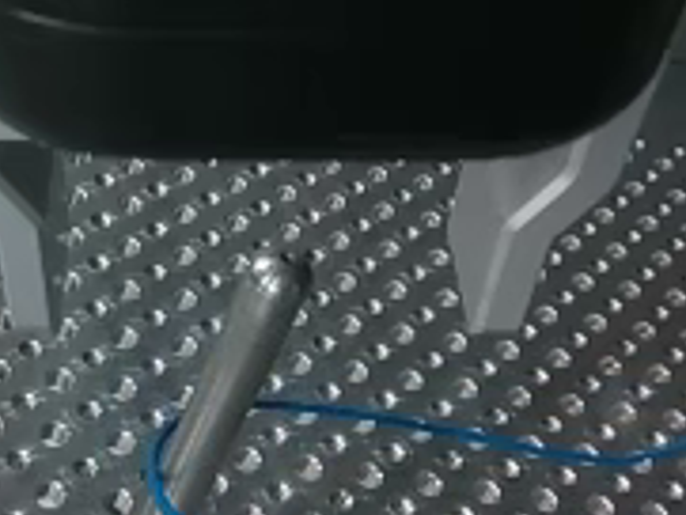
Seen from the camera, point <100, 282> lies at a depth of 38.2 cm.
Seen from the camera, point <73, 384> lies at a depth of 35.3 cm.
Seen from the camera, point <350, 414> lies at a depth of 38.0 cm.
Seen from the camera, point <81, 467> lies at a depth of 33.8 cm.
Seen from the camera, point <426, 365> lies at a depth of 41.0 cm.
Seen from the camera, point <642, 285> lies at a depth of 47.7 cm.
